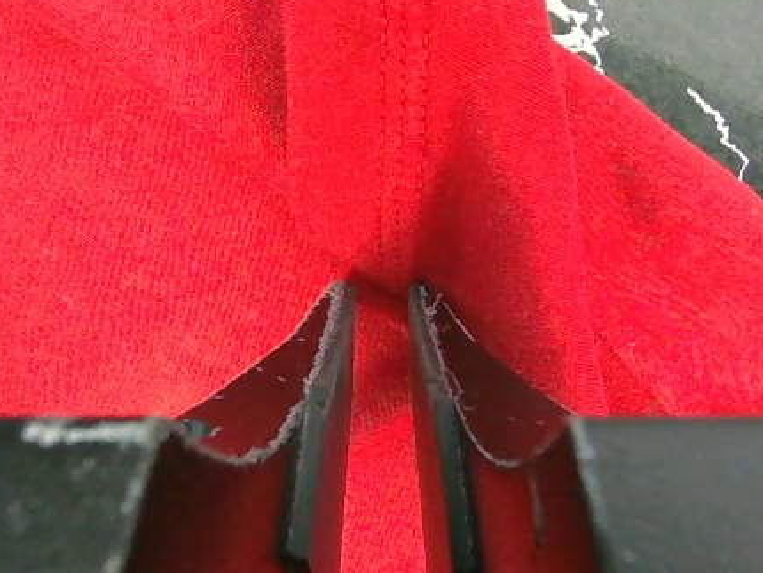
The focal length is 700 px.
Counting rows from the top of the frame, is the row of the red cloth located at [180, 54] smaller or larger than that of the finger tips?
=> The row number is smaller for the red cloth located at [180, 54].
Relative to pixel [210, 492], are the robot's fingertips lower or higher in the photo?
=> In the photo, the robot's fingertips appear higher than pixel [210, 492].
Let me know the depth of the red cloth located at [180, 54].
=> 5.7 in or so.
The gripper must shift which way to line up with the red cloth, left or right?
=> Left, judging by the image.
